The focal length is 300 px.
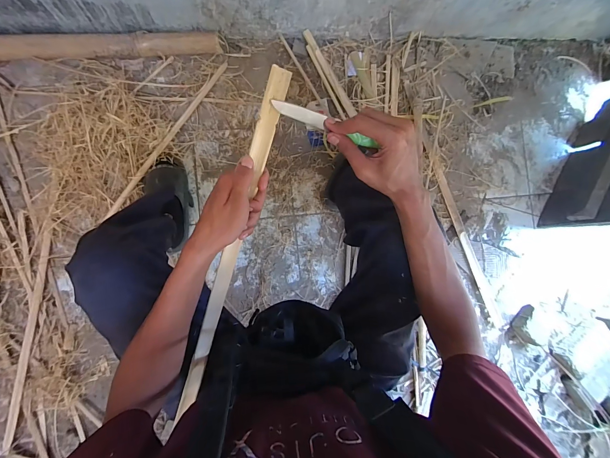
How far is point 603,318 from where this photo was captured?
3.820 ft

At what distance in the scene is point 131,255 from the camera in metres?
0.43

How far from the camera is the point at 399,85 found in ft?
3.48

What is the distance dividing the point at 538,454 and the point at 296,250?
2.547 feet

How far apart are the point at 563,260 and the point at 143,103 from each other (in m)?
1.67

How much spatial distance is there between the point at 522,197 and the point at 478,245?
27.7cm

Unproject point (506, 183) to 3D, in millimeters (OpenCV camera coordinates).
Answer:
(779, -174, 1144)

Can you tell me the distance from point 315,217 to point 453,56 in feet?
2.59

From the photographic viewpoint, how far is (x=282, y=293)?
98.9cm

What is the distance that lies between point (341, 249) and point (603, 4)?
1295mm

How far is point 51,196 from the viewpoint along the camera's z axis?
0.82 m

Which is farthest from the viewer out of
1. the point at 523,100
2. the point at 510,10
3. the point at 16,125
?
the point at 523,100

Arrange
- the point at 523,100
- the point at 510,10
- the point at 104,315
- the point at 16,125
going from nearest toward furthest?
the point at 104,315
the point at 16,125
the point at 510,10
the point at 523,100

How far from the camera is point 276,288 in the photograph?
3.229ft

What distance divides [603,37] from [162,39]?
1.72 metres

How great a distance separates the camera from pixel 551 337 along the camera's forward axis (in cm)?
114.4

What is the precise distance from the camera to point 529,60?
47.33 inches

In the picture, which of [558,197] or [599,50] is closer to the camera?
[558,197]

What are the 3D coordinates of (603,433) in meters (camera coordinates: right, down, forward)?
(1.137, 0.779, 1.127)

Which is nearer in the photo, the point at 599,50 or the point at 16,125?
the point at 16,125

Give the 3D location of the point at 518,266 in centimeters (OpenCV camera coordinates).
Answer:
(81.5, 14.4, 112.6)

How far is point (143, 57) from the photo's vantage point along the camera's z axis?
0.95m

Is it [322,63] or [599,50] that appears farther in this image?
[599,50]
